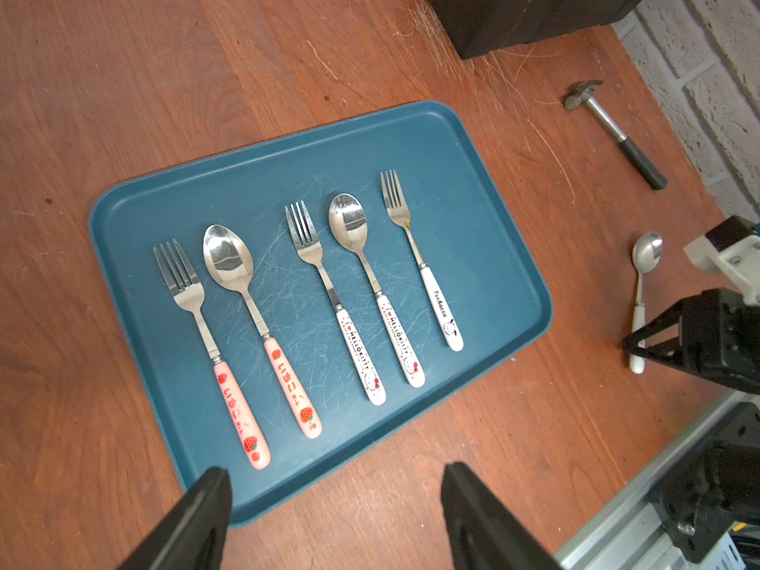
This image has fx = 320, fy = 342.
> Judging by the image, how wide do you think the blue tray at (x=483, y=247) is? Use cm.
Around 28 centimetres
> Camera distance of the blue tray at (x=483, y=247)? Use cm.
Around 35 centimetres
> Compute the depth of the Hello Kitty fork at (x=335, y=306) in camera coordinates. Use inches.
Around 11 inches
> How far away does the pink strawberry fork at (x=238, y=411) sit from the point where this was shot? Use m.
Around 0.24 metres
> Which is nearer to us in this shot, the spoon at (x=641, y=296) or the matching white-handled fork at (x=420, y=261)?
The matching white-handled fork
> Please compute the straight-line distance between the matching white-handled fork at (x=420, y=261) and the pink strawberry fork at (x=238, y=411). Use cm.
Around 21 centimetres
